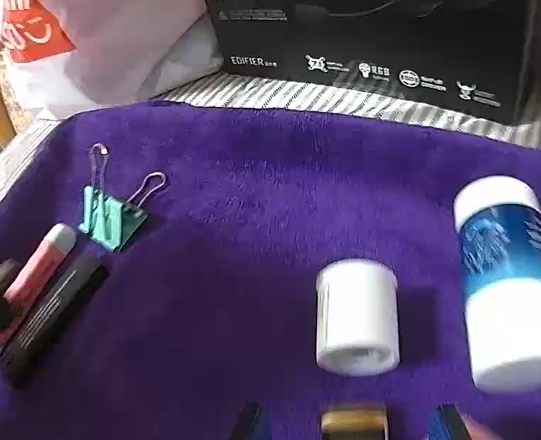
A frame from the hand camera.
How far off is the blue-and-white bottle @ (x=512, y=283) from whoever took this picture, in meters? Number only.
0.123
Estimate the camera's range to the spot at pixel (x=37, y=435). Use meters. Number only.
0.170
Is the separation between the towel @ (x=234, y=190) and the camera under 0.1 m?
no
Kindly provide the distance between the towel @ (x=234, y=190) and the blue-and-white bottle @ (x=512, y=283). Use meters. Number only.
0.149
